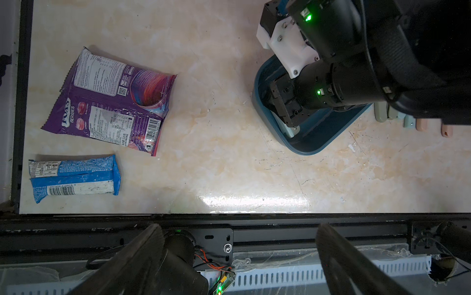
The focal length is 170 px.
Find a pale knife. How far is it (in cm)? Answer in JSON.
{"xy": [290, 132], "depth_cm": 30.1}
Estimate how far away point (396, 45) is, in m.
0.11
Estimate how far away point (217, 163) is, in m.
0.31
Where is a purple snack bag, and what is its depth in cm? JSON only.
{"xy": [111, 102], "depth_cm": 25.3}
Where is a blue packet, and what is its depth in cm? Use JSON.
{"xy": [74, 176], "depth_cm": 25.5}
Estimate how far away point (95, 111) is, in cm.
25.2
